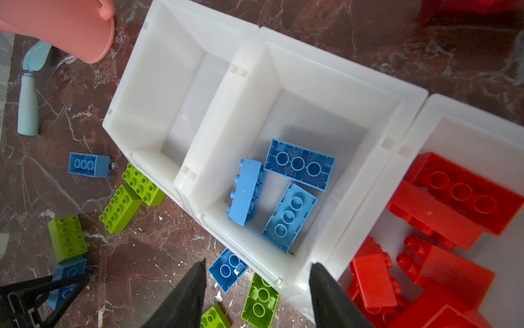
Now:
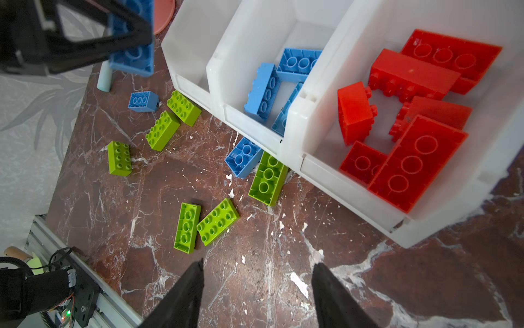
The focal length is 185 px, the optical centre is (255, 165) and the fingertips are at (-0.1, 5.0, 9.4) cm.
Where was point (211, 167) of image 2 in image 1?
[190, 261]
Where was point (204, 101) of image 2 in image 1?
[174, 194]
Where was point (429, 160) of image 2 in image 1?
out of view
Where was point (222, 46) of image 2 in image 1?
[194, 162]
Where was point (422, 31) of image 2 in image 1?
[439, 156]
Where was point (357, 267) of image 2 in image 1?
out of view
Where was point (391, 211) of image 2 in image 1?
out of view
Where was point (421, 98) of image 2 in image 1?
[439, 249]
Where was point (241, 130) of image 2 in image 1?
[226, 242]
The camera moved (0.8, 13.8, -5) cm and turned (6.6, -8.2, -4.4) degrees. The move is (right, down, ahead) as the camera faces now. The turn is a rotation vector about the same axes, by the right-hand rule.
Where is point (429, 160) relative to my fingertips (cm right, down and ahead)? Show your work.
Match in image 1: out of view, so can't triangulate
Estimated depth: about 13.5 cm
Right of the camera = (x - centre x) * depth / focal length = (429 - 255) * 13.5 / 185 = 12.7 cm
Down from the camera = (y - centre y) * depth / focal length = (160 - 165) * 13.5 / 185 = -0.4 cm
Offset = (right, down, depth) - fingertips = (12.7, -0.4, 13.5) - (-0.1, 5.0, 9.4) = (12.8, -5.4, 4.1) cm
Would closing now pinch that exact spot? no
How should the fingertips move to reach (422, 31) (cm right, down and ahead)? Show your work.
Match in image 1: (439, 156)
Lens distortion: small
Without the rotation = (439, 156) rotated by (-6.6, 8.2, 4.4) degrees = (502, 196)
Disparity in y = 196 - 31 = 165 px
Pixels from centre = 196 - 165 = 31 px
Depth = (focal length * move down - pixels from centre * move ahead) / disparity = (185 * 13.8 - 31 * (-5)) / 165 = (2553 - (-155)) / 165 = 2708 / 165 = 16.4 cm
Right of the camera: about 14.9 cm
Down from the camera: about -11.2 cm
Offset = (right, down, depth) - fingertips = (14.9, -11.2, 16.4) - (-0.1, 5.0, 9.4) = (15.0, -16.2, 7.0) cm
Would closing now pinch that exact spot? no
